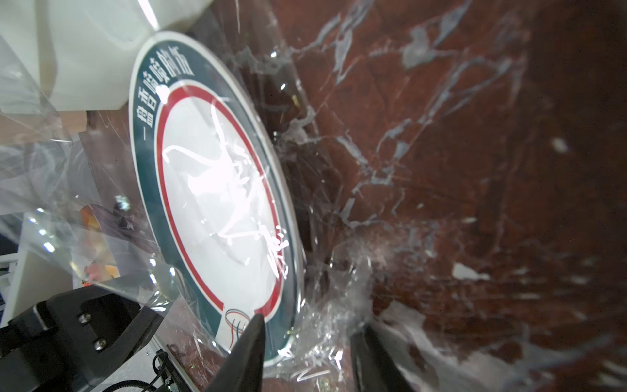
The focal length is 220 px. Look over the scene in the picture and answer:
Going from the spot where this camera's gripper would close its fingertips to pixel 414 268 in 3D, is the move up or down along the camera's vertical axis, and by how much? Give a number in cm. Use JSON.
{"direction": "up", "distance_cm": 2.9}

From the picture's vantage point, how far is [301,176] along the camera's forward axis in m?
0.10

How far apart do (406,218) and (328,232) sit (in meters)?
0.03

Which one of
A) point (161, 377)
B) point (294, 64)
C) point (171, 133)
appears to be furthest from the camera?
point (161, 377)

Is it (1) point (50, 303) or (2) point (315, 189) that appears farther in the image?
(1) point (50, 303)

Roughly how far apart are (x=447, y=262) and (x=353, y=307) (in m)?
0.04

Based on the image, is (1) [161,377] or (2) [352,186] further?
(1) [161,377]

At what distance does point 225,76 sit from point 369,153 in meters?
0.07

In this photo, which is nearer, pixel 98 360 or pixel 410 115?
pixel 410 115

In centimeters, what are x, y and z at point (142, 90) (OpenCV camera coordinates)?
(-10.3, -6.2, 13.8)

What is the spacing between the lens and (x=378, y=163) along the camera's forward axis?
0.07 m

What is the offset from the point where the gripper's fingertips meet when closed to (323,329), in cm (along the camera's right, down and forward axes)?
(0.8, 0.9, 1.2)

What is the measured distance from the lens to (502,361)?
0.211 ft

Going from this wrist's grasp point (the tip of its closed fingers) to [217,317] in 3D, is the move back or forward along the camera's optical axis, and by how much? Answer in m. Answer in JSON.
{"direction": "forward", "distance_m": 0.072}

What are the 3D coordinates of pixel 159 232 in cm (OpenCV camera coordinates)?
(-13.1, 2.9, 19.6)

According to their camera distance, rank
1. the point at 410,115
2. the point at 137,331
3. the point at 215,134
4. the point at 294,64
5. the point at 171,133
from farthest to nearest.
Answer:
the point at 137,331
the point at 171,133
the point at 215,134
the point at 294,64
the point at 410,115

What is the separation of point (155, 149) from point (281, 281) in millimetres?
134

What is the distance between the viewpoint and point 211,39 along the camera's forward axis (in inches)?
4.35

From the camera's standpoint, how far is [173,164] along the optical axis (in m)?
0.16

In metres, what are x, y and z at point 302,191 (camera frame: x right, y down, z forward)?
(-0.002, -0.002, 0.098)

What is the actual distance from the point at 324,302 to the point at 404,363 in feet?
0.12

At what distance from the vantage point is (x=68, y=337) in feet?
0.50

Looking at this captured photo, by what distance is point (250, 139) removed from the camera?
0.10 m

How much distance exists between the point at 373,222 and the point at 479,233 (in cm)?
3.0

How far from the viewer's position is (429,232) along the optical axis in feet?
0.22

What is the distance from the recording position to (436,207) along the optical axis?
2.56 inches

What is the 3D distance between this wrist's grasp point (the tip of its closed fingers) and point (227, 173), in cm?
8.0
